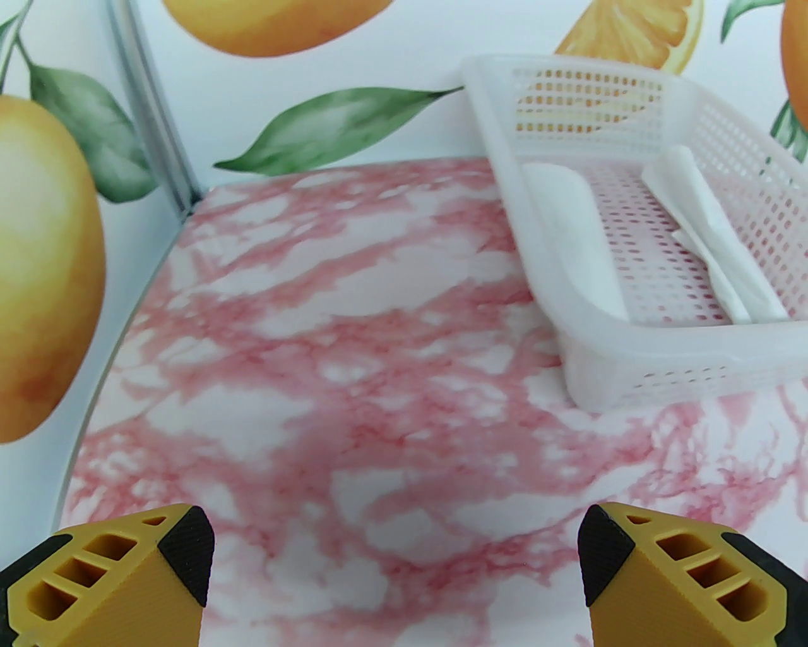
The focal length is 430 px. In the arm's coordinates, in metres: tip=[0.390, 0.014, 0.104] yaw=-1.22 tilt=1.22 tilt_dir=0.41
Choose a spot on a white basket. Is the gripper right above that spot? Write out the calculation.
White basket: at (596, 117)
Where the gripper would land: (408, 578)
Offset right in the picture ≈ 0.218 m
Offset up in the picture ≈ 0.357 m
Picture right, in the arm's axes = (cos(yaw), sin(yaw)) = (cos(-1.22), sin(-1.22)) = (0.344, -0.939)
Picture up, in the arm's axes = (-sin(yaw), cos(yaw)) = (0.939, 0.344)
Move = offset right × picture right + offset up × picture up = 0.218 × (0.344, -0.939) + 0.357 × (0.939, 0.344) = (0.410, -0.082) m
Target = tip + move = (0.390, 0.014) + (0.410, -0.082) = (0.800, -0.068) m
Length of the move = √(0.410² + (-0.082)²) = 0.418 m
Lined up (within 0.02 m)? 0.418 ≥ 0.02, so no
